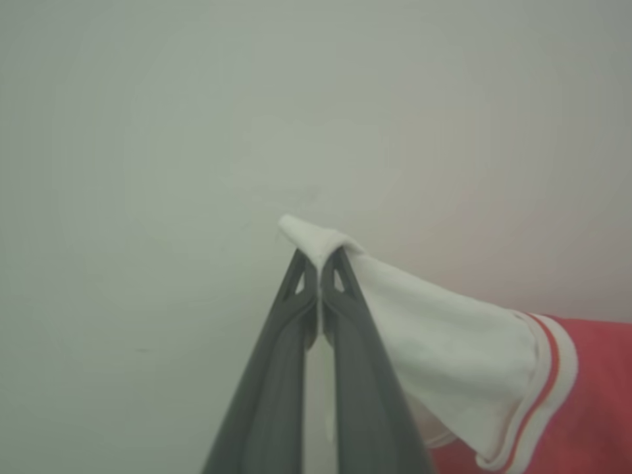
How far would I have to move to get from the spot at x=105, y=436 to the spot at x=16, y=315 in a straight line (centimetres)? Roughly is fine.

13 cm.

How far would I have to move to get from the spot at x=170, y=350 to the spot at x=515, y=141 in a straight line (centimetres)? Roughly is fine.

30 cm.

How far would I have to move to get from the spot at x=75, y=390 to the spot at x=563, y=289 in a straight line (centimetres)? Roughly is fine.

41 cm.

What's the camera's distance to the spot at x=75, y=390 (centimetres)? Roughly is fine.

27 cm.

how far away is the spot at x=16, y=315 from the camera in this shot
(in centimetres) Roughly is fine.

24 cm.

